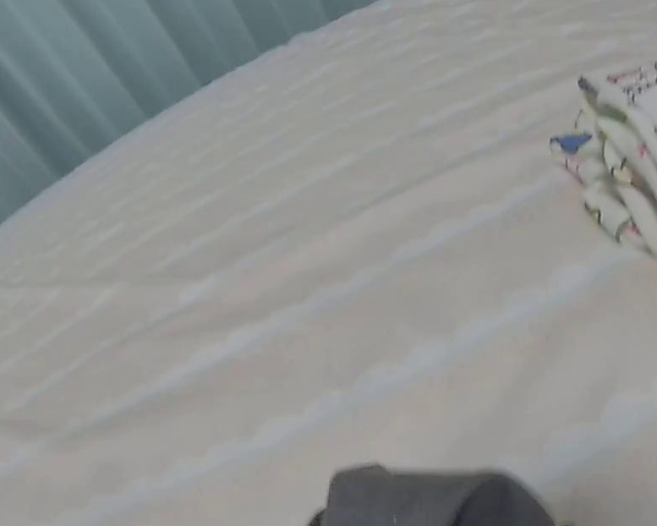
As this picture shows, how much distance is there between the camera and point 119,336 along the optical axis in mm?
321

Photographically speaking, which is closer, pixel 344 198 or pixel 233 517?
pixel 233 517

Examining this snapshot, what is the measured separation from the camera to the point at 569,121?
1.107ft

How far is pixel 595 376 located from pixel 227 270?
25.2 centimetres

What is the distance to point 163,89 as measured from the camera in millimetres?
1214

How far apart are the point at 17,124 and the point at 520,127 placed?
130.9 cm

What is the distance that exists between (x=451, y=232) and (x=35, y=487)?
12.66 inches

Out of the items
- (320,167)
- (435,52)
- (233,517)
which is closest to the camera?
(233,517)

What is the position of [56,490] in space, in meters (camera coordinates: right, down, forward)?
(-0.173, 0.138, 0.217)

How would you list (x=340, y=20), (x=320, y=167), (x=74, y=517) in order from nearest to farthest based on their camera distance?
(x=74, y=517) < (x=320, y=167) < (x=340, y=20)

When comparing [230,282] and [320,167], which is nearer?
[230,282]

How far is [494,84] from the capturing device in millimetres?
434

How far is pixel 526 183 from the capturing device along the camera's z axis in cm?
29.6

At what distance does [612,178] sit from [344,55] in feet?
1.754

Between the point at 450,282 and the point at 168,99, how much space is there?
1215mm

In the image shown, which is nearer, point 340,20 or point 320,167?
point 320,167

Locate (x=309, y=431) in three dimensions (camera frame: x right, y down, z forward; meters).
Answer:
(-0.007, 0.080, 0.200)

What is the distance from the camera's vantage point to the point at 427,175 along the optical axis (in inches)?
13.34

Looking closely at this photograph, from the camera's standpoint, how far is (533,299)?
221 mm

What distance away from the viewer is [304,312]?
0.268 m

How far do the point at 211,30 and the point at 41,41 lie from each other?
1.501ft

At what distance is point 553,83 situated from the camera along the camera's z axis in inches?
15.72

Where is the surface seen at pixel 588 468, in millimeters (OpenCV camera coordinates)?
(104, 71, 149)
